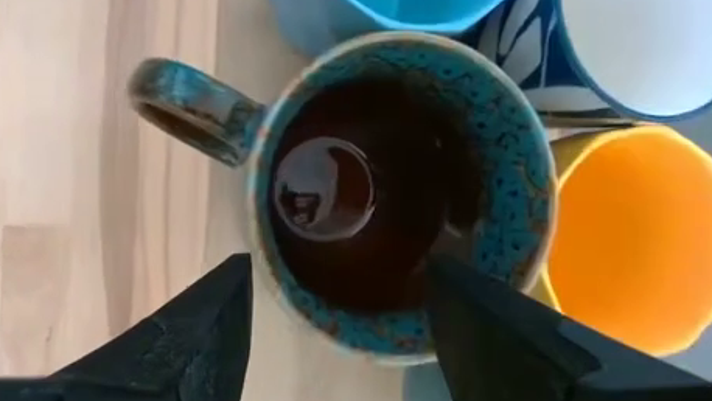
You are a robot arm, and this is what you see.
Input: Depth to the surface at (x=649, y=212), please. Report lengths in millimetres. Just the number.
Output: 231
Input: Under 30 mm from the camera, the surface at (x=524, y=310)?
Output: no
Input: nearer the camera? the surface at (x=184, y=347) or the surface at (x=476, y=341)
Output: surface at (x=184, y=347)
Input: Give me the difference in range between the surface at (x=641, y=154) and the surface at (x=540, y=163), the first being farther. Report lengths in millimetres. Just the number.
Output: 44
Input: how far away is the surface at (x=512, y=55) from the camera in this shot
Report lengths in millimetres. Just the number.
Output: 201
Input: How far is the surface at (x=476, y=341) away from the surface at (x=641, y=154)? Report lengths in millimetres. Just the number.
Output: 165
